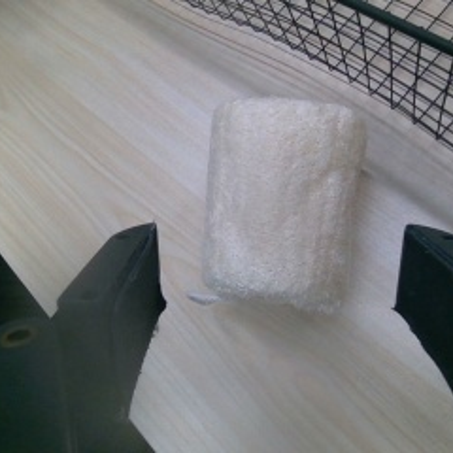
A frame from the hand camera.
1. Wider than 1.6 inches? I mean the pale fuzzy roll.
Yes
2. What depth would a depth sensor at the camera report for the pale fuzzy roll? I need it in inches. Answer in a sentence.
By my estimate, the pale fuzzy roll is 5.8 inches from the camera.
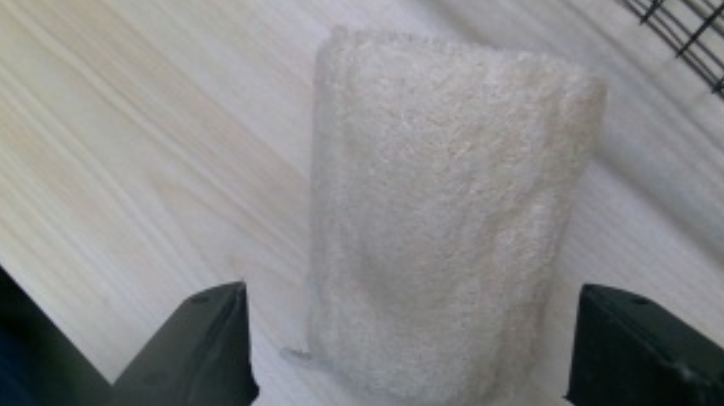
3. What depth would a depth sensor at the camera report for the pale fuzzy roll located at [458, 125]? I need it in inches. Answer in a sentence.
By my estimate, the pale fuzzy roll located at [458, 125] is 4.2 inches from the camera.
